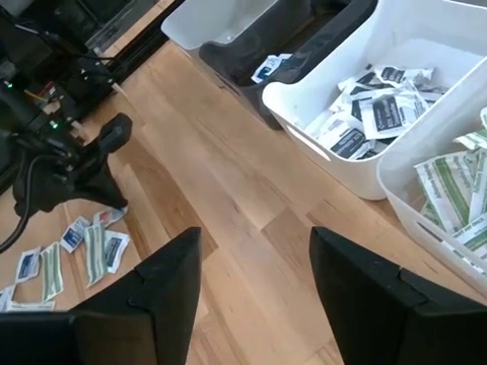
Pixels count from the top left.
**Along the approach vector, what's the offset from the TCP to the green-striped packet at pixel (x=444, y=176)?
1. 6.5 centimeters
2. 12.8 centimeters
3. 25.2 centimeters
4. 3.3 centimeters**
2. 12.8 centimeters

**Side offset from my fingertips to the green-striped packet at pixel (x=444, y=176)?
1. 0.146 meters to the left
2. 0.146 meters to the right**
2. 0.146 meters to the right

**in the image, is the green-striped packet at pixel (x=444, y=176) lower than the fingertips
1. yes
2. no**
2. no

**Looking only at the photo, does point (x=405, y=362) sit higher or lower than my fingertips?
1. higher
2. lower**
2. lower

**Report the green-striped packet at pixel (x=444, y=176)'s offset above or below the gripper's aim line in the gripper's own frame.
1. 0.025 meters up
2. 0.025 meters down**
2. 0.025 meters down

